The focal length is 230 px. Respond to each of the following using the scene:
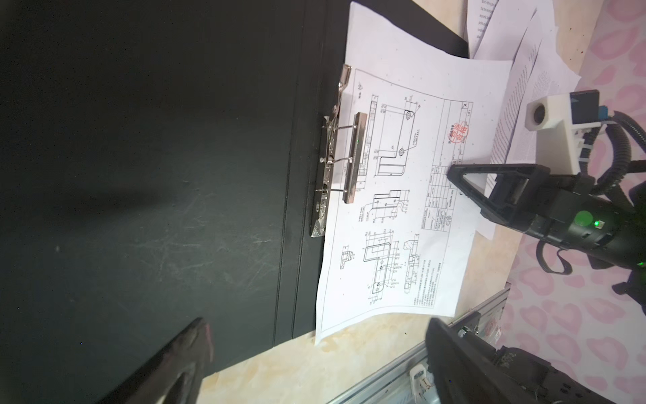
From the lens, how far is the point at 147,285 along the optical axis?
140mm

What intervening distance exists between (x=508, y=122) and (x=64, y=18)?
508mm

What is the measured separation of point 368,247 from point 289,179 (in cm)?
12.8

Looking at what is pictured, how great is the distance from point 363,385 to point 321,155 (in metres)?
0.330

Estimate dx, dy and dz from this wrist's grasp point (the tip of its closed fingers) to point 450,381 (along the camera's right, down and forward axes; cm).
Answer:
(4.8, 0.8, -1.5)

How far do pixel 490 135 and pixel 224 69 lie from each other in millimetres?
345

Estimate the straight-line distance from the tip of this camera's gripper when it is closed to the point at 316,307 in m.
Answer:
0.150

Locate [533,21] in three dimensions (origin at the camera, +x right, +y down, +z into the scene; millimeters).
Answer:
(318, -244, 328)

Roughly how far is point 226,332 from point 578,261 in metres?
0.819

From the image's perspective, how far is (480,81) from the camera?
0.919 feet

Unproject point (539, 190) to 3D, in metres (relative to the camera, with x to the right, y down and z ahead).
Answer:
(0.234, -0.011, 0.235)

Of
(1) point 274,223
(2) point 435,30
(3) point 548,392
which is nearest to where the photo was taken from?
(1) point 274,223

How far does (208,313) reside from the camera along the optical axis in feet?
0.554

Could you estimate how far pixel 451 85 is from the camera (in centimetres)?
25.6

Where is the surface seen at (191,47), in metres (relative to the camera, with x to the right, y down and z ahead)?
(-0.065, -0.077, 0.120)

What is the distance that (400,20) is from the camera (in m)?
0.197

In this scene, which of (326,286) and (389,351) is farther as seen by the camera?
(389,351)

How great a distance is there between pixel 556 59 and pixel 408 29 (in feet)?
1.393

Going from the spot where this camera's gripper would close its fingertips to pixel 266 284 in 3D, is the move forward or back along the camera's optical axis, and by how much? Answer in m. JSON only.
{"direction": "forward", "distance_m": 0.098}

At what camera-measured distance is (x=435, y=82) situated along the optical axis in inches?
9.47

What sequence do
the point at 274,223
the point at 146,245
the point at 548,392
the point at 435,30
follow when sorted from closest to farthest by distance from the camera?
the point at 146,245, the point at 274,223, the point at 435,30, the point at 548,392

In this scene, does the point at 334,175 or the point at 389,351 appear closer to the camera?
the point at 334,175

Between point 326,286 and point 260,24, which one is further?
point 326,286

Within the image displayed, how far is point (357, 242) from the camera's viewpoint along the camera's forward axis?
243 mm

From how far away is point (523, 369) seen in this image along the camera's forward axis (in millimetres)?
384

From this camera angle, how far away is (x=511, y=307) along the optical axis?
66.9 cm

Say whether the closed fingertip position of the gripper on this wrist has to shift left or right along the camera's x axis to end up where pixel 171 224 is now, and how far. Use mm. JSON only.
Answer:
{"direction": "left", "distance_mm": 87}
